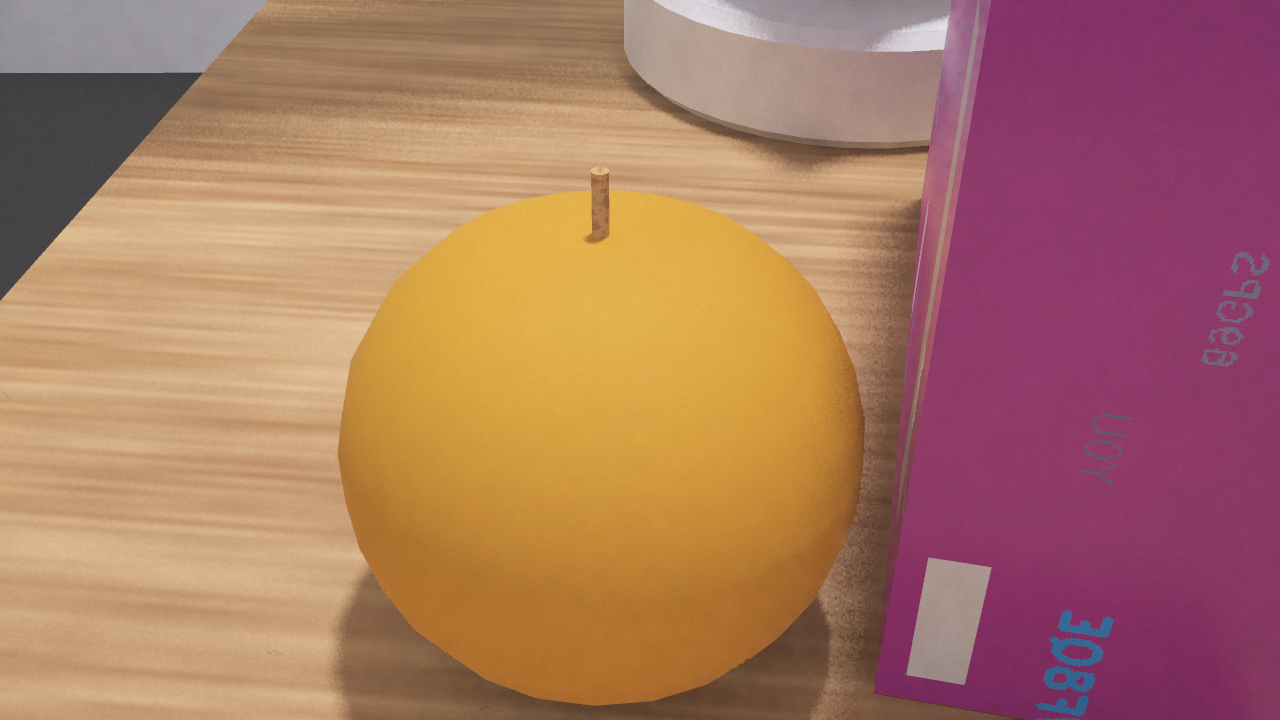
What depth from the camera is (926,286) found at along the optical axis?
22.8 centimetres

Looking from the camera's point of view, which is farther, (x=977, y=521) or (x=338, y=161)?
(x=338, y=161)

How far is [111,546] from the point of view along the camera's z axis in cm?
24.4

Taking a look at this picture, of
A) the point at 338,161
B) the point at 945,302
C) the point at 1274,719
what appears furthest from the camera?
the point at 338,161

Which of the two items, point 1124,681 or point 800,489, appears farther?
point 1124,681

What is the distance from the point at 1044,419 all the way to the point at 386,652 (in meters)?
0.116

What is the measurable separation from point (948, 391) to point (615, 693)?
64 mm

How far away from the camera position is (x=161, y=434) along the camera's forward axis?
27.1 cm

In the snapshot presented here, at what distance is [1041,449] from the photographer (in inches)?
7.12

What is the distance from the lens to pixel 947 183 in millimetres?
198

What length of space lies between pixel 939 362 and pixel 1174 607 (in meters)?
0.054

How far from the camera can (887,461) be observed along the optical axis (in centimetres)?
26.5

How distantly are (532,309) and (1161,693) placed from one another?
11.4cm

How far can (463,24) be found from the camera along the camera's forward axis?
0.451m

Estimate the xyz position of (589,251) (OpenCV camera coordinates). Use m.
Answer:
(-0.007, -0.015, 0.184)

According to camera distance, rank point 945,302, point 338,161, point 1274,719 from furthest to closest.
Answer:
point 338,161 → point 1274,719 → point 945,302

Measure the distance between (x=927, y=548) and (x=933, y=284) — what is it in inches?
1.56

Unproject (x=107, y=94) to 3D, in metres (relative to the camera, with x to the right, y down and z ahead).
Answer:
(-1.060, -0.529, 2.620)

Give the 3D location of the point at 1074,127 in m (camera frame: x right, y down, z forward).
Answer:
(0.051, -0.027, 0.154)

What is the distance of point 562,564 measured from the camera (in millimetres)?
172

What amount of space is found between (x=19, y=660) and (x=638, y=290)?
12.8 centimetres

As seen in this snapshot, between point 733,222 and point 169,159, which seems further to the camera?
point 169,159

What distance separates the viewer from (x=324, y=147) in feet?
1.232
